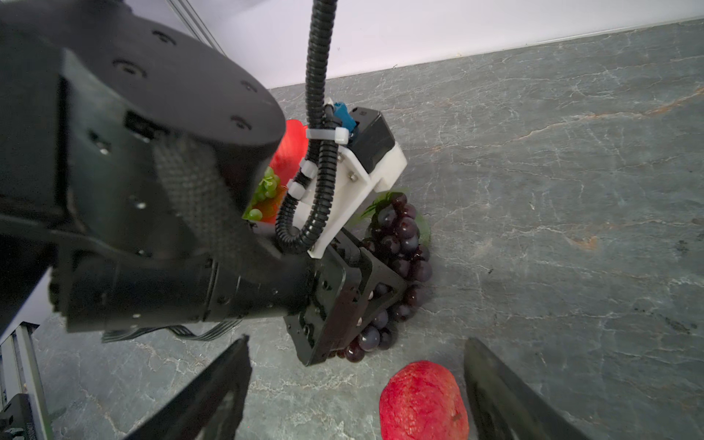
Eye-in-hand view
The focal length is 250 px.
Question: Tool tip moves 9mm along its heading. Still short of the small red-pink round fruit near (x=422, y=400) afterwards?
A: No
B: Yes
Answer: B

Question: quick check: the small red-pink round fruit near (x=422, y=400) left or right of the tool tip
A: left
B: right
Answer: B

Question: What is the up/down distance the TCP must travel in the tool frame to align with the small red-pink round fruit near (x=422, y=400)?
A: down: 72mm
B: up: 72mm
Answer: A

